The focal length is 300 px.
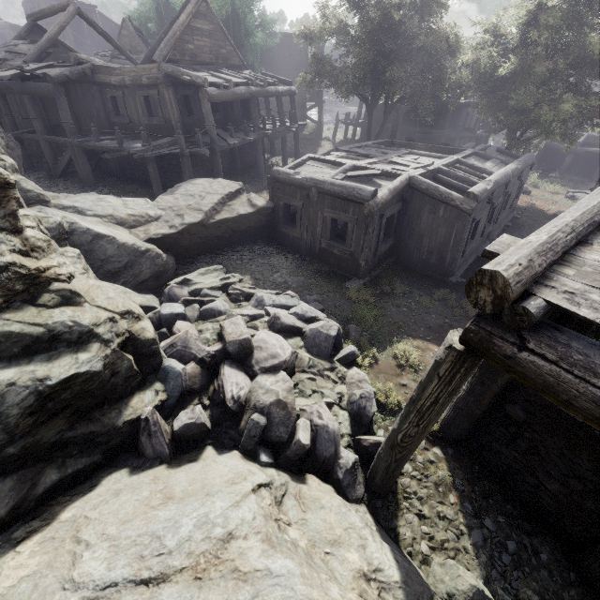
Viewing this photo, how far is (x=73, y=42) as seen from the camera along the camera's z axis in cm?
4372

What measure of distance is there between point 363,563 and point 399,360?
4650mm

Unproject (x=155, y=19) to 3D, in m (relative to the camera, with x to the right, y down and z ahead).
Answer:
(-20.25, -39.25, 41.94)

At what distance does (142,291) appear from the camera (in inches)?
341

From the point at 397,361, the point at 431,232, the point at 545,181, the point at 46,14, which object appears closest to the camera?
the point at 397,361

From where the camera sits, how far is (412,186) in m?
10.5

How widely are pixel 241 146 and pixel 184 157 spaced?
9.03 meters

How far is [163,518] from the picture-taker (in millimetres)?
3646

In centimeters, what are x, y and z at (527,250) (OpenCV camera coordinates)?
(213, -46, 280)

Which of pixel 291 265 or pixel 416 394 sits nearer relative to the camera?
pixel 416 394

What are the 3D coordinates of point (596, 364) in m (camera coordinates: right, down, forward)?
(2.29, 0.49, 2.31)

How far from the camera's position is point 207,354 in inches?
233

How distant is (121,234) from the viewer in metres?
8.55

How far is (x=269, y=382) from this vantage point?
5.48 metres

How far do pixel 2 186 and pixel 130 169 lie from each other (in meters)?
16.1

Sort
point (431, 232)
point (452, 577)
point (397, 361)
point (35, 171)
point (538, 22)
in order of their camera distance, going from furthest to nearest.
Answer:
point (35, 171), point (538, 22), point (431, 232), point (397, 361), point (452, 577)

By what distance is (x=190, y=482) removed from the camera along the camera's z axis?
4250 mm

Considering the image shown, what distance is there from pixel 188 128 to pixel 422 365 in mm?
16651

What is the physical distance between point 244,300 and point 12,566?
6319mm

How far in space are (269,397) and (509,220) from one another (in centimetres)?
1688

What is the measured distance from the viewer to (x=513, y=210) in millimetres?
16297

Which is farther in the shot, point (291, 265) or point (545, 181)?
point (545, 181)

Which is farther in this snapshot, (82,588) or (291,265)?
(291,265)
